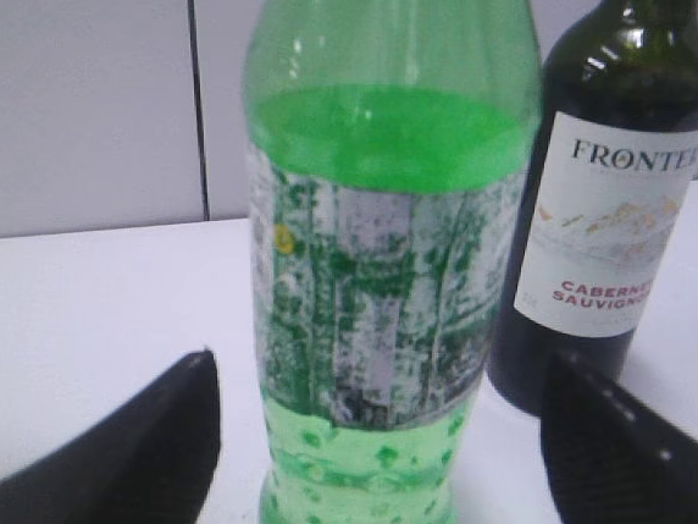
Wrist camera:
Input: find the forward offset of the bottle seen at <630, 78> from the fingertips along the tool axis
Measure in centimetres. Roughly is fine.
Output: 10 cm
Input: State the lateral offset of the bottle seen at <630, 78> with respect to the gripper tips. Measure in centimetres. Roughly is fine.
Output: right: 8 cm
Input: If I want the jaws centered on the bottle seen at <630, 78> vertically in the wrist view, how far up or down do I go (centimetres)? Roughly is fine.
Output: up: 5 cm
